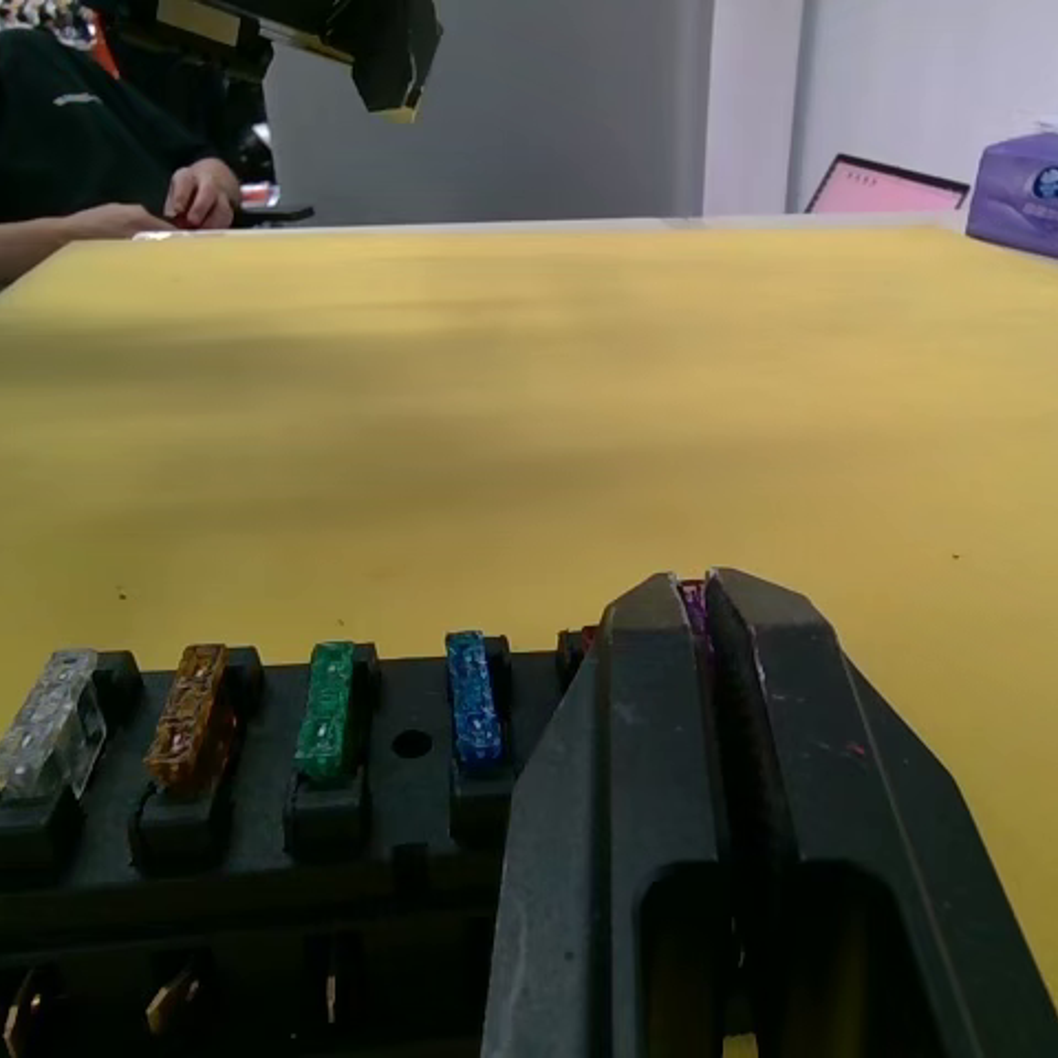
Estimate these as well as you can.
the small purplish blade-type fuse at x=51, y=748 length estimate: 0.6 inches.
